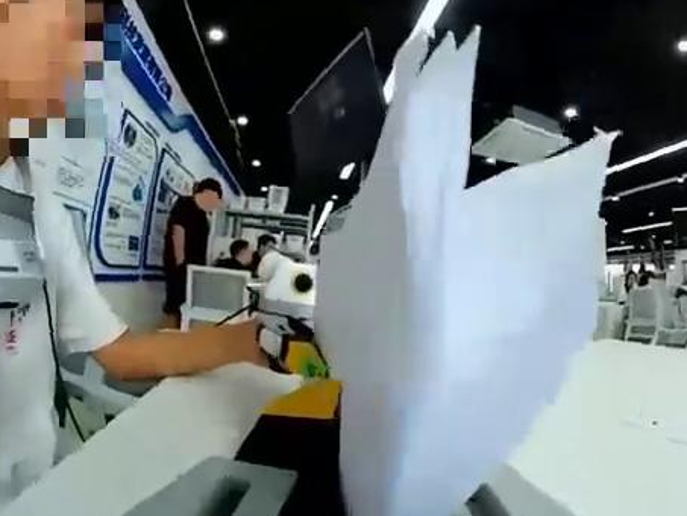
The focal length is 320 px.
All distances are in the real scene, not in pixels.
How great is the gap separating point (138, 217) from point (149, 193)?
258 mm

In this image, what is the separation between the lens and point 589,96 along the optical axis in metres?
2.265

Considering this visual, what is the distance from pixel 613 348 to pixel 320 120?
1194 mm

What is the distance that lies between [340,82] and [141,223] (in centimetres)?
218.4

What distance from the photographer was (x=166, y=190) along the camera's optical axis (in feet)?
8.816

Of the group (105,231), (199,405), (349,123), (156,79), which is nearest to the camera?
(199,405)

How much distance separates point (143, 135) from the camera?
2032mm

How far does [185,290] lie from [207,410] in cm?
206.3

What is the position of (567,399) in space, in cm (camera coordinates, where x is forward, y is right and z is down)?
(36.0, 33.6, 22.2)

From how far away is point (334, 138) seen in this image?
3.145 ft

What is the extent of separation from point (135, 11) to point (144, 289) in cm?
224.1

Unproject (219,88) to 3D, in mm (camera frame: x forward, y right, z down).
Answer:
(3201, -1496, -1984)

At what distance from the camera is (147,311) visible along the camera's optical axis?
2.454 metres

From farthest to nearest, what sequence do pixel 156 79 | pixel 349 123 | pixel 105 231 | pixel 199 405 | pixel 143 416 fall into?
pixel 156 79 > pixel 105 231 > pixel 349 123 > pixel 199 405 > pixel 143 416

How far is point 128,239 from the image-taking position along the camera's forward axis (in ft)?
6.774

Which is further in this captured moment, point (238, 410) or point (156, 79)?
point (156, 79)

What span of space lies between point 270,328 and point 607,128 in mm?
4304

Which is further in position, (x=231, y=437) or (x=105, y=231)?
(x=105, y=231)

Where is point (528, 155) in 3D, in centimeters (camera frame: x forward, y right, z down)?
(315.9, 217.5, -117.9)

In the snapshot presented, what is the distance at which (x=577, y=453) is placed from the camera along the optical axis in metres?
0.212

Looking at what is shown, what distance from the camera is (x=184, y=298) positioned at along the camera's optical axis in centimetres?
214.0

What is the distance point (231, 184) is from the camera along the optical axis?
521.2 cm
